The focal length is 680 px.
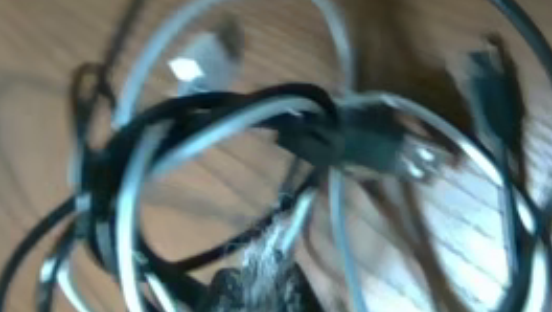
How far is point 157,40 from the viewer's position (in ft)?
0.848

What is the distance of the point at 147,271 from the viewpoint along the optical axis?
14.9 centimetres

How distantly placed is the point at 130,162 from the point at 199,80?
104mm

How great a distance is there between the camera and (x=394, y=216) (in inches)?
7.84

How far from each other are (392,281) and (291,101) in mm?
69

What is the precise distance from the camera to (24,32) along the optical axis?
12.69 inches

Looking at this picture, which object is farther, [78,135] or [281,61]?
[78,135]

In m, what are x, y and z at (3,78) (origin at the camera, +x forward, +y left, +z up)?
(0.340, 0.141, 0.040)

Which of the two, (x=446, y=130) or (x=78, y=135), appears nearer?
(x=446, y=130)

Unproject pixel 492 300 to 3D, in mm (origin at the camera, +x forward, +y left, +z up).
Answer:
(184, -56, -37)

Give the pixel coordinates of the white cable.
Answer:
(205, 65)

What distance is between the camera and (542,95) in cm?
16.8

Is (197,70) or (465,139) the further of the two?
(197,70)

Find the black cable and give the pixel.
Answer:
(507, 7)

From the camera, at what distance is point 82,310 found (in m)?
0.308

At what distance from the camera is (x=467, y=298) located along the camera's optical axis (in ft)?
0.616

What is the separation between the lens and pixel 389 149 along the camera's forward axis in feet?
0.633

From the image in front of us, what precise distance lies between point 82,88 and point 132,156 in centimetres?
16.2

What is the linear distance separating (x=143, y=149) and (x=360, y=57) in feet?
0.267
